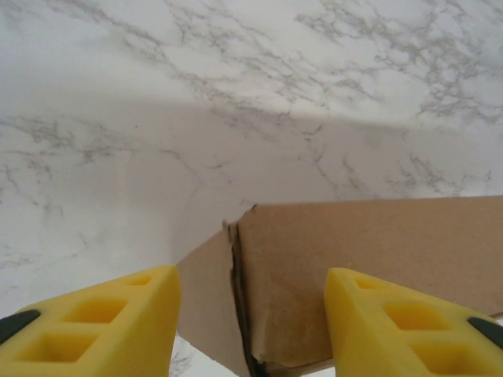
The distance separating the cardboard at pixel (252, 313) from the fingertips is 0.012 m.
